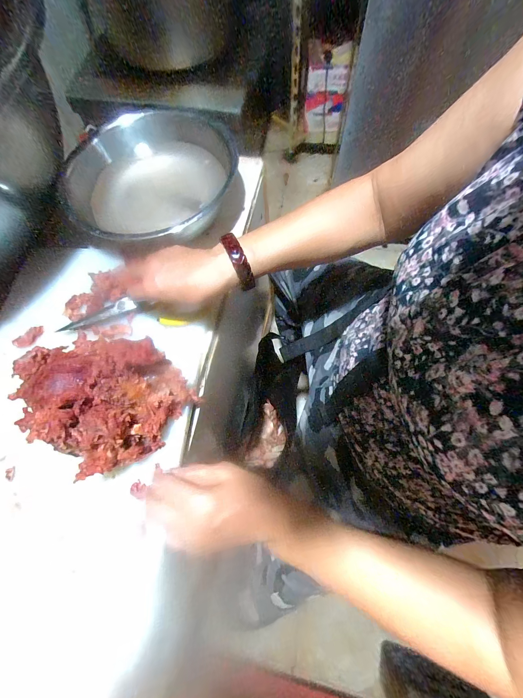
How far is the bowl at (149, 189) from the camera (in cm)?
45.0
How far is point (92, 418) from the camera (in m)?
0.278
